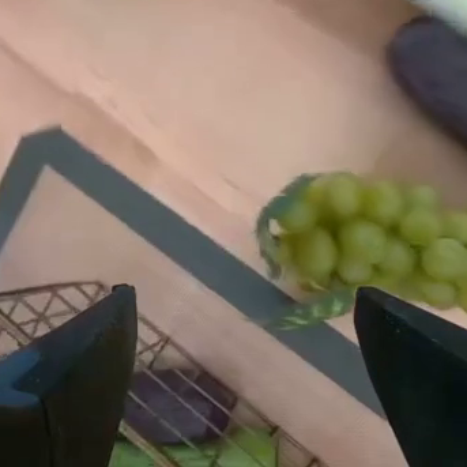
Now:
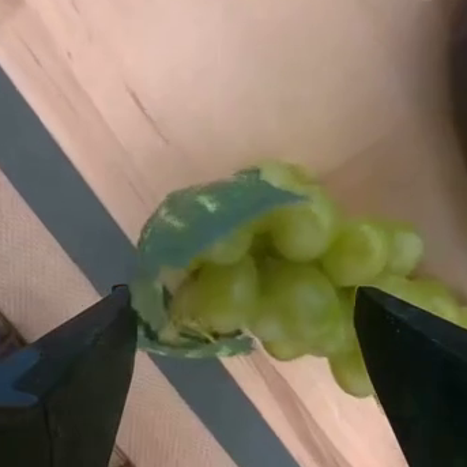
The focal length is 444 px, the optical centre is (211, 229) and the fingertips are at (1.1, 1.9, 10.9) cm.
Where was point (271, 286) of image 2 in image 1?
[340, 239]
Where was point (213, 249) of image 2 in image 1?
[284, 225]
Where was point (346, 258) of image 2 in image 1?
[377, 206]
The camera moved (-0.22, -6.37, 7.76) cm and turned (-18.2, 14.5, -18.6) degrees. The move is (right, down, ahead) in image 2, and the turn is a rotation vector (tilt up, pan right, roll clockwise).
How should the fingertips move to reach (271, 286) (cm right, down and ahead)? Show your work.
In image 1: (340, 239)
Lens distortion: small
With the camera's turn undone = (340, 239) rotated by (18.2, -14.5, 18.6) degrees = (241, 121)
Parallax in y = 121 - 286 = -165 px
Pixels from centre = 121 - 229 = -108 px
Depth = (focal length × move down - pixels from centre × move ahead) / parallax = (444 × (-6.37) - (-108) × 7.76) / (-165) = (-2828.28 - (-838.08)) / (-165) = -1990.2 / (-165) = 12.1 cm
Right of the camera = (x - centre x) × depth / focal length = (271 - 211) × 12.1 / 444 = 1.6 cm
Down from the camera = (y - centre y) × depth / focal length = (286 - 229) × 12.1 / 444 = 1.6 cm
From the fingertips = (right, down, depth) - fingertips = (1.6, 1.6, 12.1) - (1.1, 1.9, 10.9) = (0.5, -0.3, 1.2) cm
Between the fingers? maybe
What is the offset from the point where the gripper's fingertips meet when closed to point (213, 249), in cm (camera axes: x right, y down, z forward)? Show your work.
In image 1: (284, 225)
Lens distortion: small
With the camera's turn undone = (284, 225) rotated by (18.2, -14.5, 18.6) degrees = (194, 88)
Parallax in y = 88 - 249 = -161 px
Pixels from centre = 88 - 229 = -141 px
Depth = (focal length × move down - pixels from centre × move ahead) / parallax = (444 × (-6.37) - (-141) × 7.76) / (-161) = (-2828.28 - (-1094.16)) / (-161) = -1734.12 / (-161) = 10.8 cm
Right of the camera = (x - centre x) × depth / focal length = (213 - 211) × 10.8 / 444 = 0.0 cm
Down from the camera = (y - centre y) × depth / focal length = (249 - 229) × 10.8 / 444 = 0.5 cm
From the fingertips = (right, down, depth) - fingertips = (0.0, 0.5, 10.8) - (1.1, 1.9, 10.9) = (-1.1, -1.4, -0.1) cm
Between the fingers? maybe
